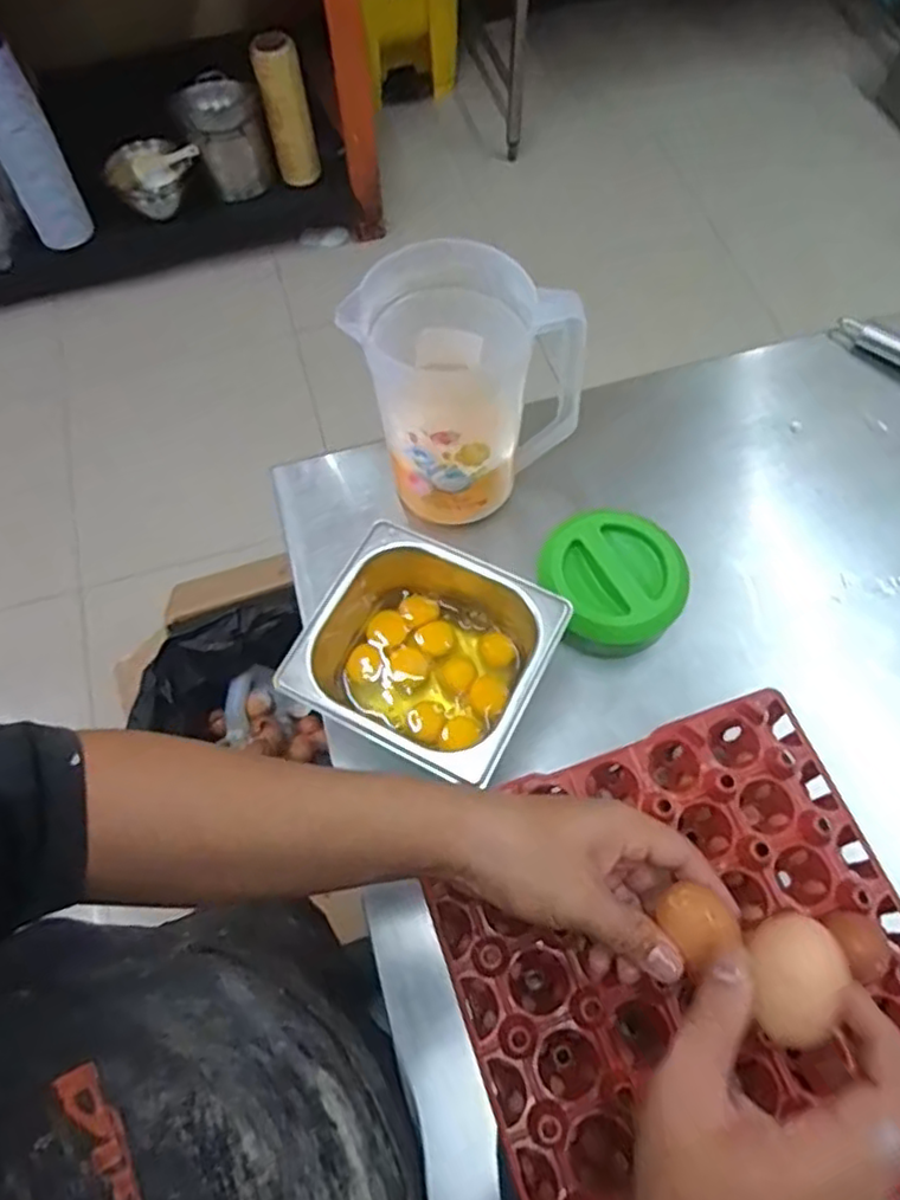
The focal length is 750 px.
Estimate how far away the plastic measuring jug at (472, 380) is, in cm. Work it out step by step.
Edge pixels: (461, 239), (461, 525)
Actual size ≈ 24.1 cm
Apparent size = 525 − 239 = 286 px
Depth = focal length × actual size ÷ apparent size = 750 × 24.1 ÷ 286 = 63.2 cm
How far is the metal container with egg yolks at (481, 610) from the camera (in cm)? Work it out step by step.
Edge pixels: (321, 602), (528, 705)
Actual size ≈ 18.8 cm
Apparent size = √((528 − 321)² + (705 − 602)²) = 231 px
Depth = focal length × actual size ÷ apparent size = 750 × 18.8 ÷ 231 = 61.0 cm
